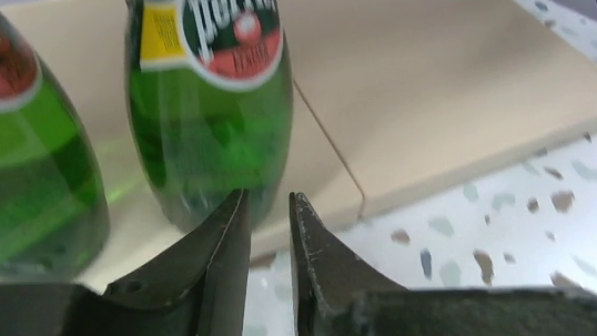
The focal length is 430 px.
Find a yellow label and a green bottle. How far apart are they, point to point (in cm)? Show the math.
Yellow label: pixel (161, 46), depth: about 13.4 cm
Green bottle: pixel (209, 68), depth: about 13.7 cm
Difference in the image plane: about 1.6 cm
Depth difference = 13.7 - 13.4 = 0.3 cm
Distance = sqrt(difference in the image plane^2 + depth difference^2) = sqrt(1.6^2 + 0.3^2) = 1.6 cm
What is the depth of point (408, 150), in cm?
26.4
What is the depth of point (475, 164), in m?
0.27
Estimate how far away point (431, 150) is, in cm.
26.5
